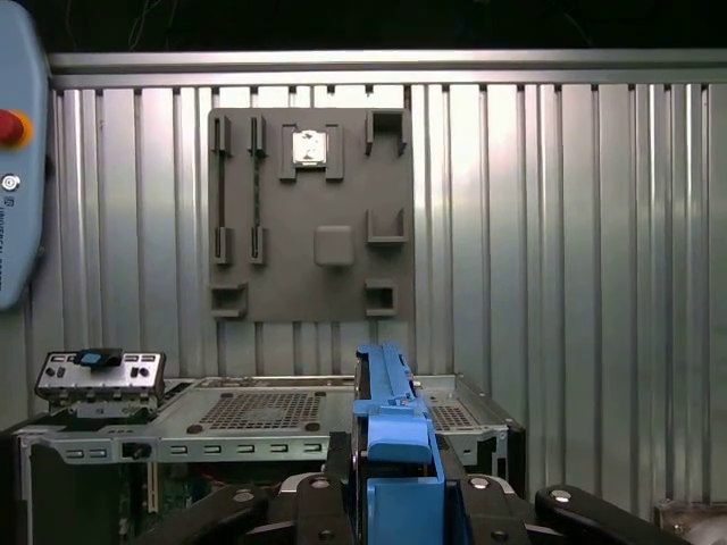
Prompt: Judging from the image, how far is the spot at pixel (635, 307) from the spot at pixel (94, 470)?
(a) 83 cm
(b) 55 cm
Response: b

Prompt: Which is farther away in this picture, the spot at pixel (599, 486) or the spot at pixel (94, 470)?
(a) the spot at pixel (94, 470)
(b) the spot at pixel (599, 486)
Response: b

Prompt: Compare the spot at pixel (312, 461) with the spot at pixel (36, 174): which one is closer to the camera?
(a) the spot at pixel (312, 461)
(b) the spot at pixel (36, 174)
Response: a

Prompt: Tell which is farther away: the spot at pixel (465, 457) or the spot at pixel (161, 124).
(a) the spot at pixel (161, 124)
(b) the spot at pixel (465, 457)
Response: a

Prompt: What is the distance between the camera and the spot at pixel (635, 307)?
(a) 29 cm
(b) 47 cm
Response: b

